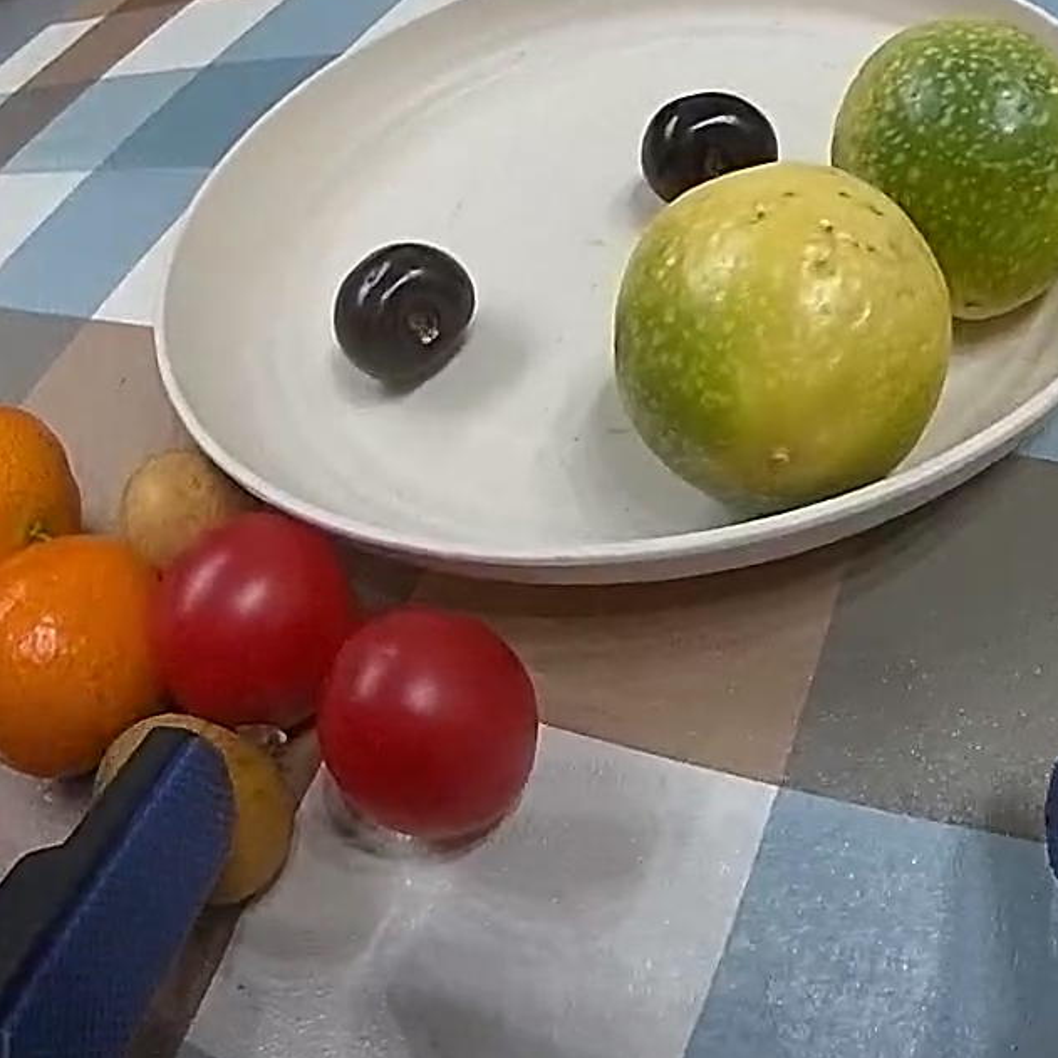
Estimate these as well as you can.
(1) Ignore everything else; how wide is the small dark fruit at pixel [406, 302], in millimetres? Reply in plain English.
Solution: The true width of the small dark fruit at pixel [406, 302] is 28 millimetres.
(2) gripper aperture needed for the red tomato at pixel [425, 711], in millimetres? Reply in plain English.
Solution: The span of the red tomato at pixel [425, 711] from edge to edge is 29 millimetres.
(3) Between the yellow fruit at pixel [267, 810] and the plate at pixel [482, 128], what's closest to the camera? Reply in plain English.
Solution: Between the yellow fruit at pixel [267, 810] and the plate at pixel [482, 128], the one closer to the camera is the yellow fruit.
(4) Order the red tomato at pixel [425, 711] and the small dark fruit at pixel [406, 302] by distance to the camera: which is closest? Reply in plain English.
Solution: Comparing how far the red tomato at pixel [425, 711] and the small dark fruit at pixel [406, 302] are from the camera, the nearer is the red tomato.
